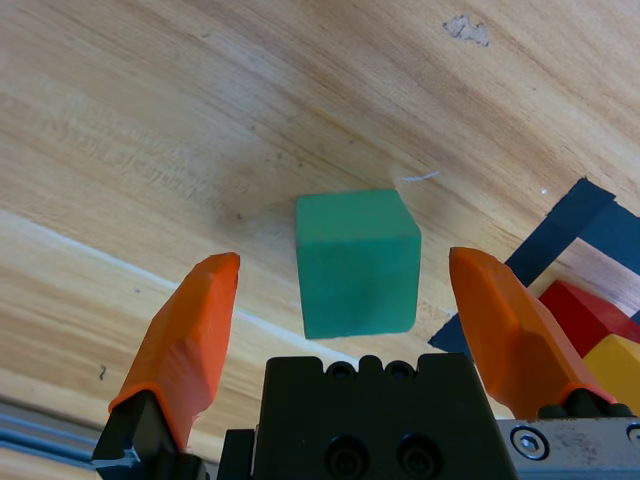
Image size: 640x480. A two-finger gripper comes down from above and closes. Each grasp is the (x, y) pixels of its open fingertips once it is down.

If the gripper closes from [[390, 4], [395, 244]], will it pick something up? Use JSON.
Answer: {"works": false, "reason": "finger_hits_object"}

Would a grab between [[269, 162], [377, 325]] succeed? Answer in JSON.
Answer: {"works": true}

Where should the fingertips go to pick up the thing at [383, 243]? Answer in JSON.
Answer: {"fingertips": [[272, 250], [425, 242]]}

